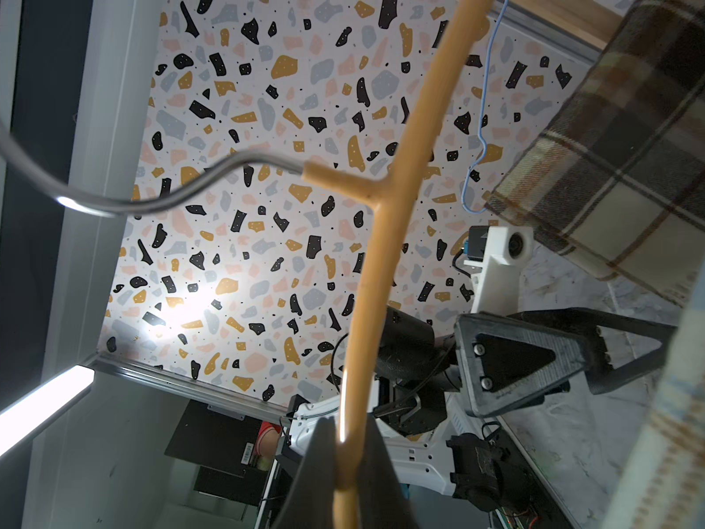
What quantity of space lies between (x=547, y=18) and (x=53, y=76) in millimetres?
2306

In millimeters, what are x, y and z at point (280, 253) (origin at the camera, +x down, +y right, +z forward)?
(-25, -181, 742)

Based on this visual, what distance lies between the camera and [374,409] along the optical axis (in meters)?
0.37

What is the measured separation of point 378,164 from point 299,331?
443 mm

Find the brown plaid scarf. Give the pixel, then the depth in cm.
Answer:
(640, 138), 31.8 cm

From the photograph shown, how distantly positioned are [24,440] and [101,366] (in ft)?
0.76

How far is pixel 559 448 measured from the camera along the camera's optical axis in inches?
19.11

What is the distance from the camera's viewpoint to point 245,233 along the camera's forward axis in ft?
2.39

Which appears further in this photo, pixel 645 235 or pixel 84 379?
pixel 84 379

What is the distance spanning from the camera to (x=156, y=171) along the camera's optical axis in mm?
692

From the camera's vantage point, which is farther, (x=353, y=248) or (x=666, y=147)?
(x=353, y=248)

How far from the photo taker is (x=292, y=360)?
79.8 centimetres

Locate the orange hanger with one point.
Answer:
(371,256)

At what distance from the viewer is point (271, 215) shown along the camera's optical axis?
72.2 cm

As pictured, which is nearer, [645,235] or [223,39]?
[645,235]

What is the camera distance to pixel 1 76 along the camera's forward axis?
1264 millimetres

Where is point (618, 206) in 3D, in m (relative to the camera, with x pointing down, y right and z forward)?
(-0.062, 0.302, 0.342)

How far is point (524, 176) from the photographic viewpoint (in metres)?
0.35

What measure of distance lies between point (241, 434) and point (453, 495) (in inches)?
25.80
